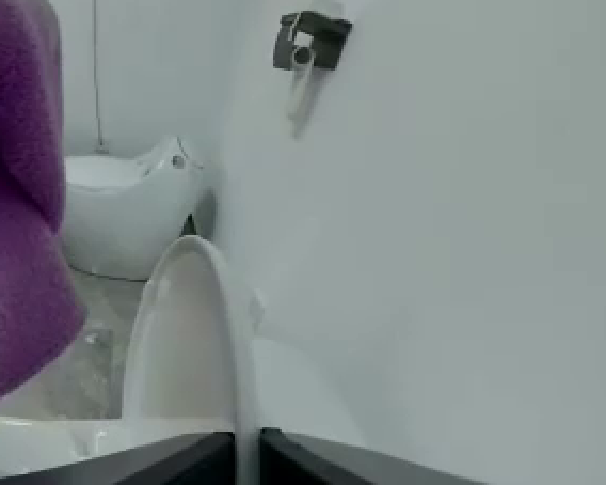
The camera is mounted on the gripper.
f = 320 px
### Tell me how far into the scene the point at (267, 251) sits, measured from the camera.
89 cm

### Tell me how far into the scene the point at (348, 95) sits, measured from the camera.
64 cm

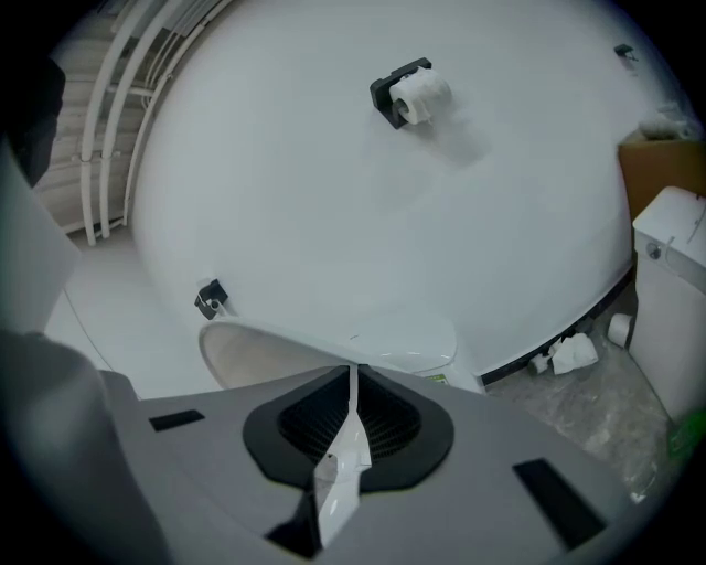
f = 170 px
### Tell me how far into the scene the point at (475, 360) sits, measured from the camera.
54 cm

### Tell me how far into the scene the point at (492, 287) sits, measured from the camera.
43 cm

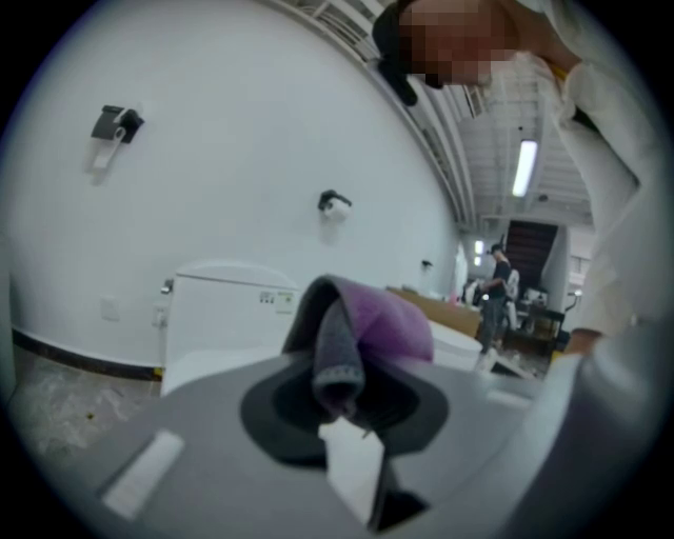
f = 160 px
### Tell me how far into the scene the cloth at pixel (362, 326) sits, measured from the camera.
9 cm

### Tell me how far into the scene the point at (351, 130) sits, measured from the camera.
89 cm

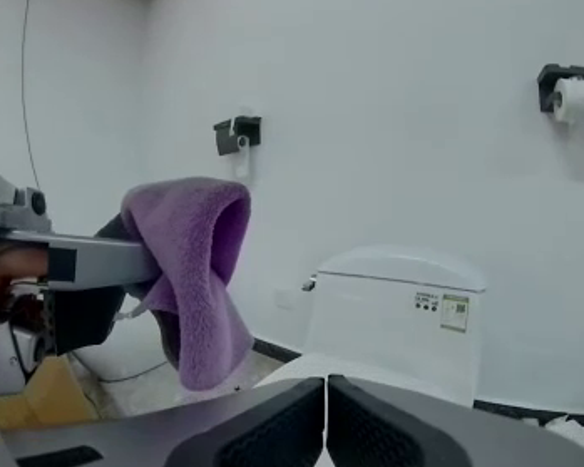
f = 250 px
### Tell me how far into the scene the cloth at pixel (194, 266) sits, measured from the camera.
10 cm

### Tell me how far into the scene the point at (419, 82) sits, measured from the camera.
62 cm

